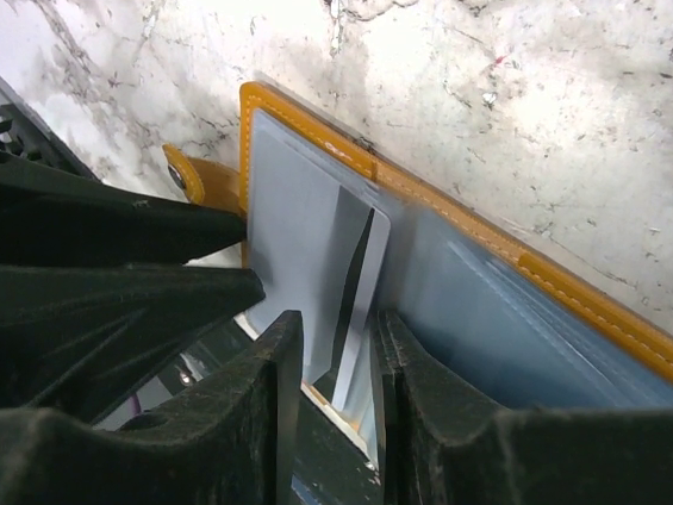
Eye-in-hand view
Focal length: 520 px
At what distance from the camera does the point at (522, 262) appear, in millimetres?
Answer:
108
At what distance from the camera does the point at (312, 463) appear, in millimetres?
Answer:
232
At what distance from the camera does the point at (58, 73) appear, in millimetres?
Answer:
309
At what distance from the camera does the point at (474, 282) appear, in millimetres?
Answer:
114
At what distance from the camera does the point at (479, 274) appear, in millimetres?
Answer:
113
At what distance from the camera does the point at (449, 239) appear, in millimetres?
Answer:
118
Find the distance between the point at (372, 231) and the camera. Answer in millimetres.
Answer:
134
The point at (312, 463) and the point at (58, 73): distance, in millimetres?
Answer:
263
